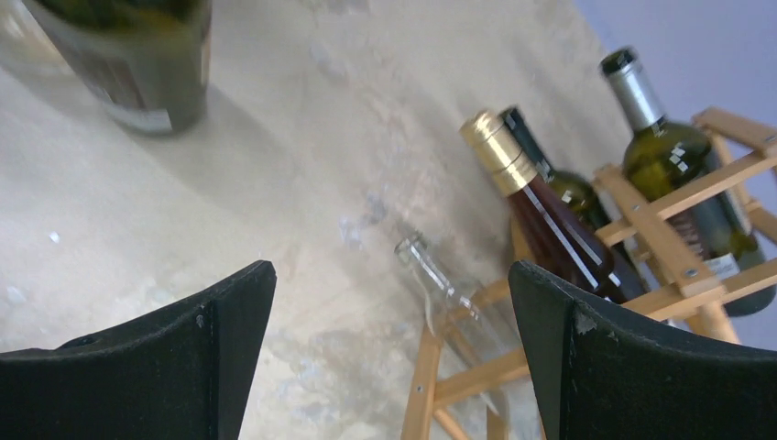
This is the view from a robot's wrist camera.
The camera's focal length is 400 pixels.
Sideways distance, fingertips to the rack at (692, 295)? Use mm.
184 mm right
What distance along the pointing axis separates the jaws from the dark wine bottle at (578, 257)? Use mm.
89 mm
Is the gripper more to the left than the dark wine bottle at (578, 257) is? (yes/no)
yes
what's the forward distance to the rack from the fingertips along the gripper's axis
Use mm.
36 mm
